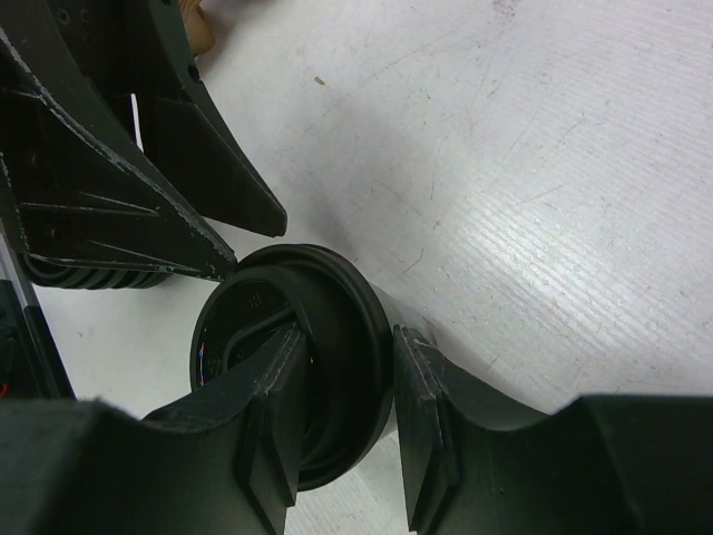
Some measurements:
Operator: depth of the spot at [314, 280]
Tell me briefly.
Robot: It's 15.1 centimeters away.
Operator: Depth estimate for the spot at [641, 130], please. Tell me briefly.
Robot: The depth is 20.3 centimeters.
Operator: Calculate the distance from the spot at [314, 280] to the spot at [361, 134]. Tell me briefly.
Robot: They're about 16.4 centimeters apart.
Operator: Depth estimate for the spot at [361, 134], please. Tell me briefly.
Robot: Depth: 28.7 centimeters.
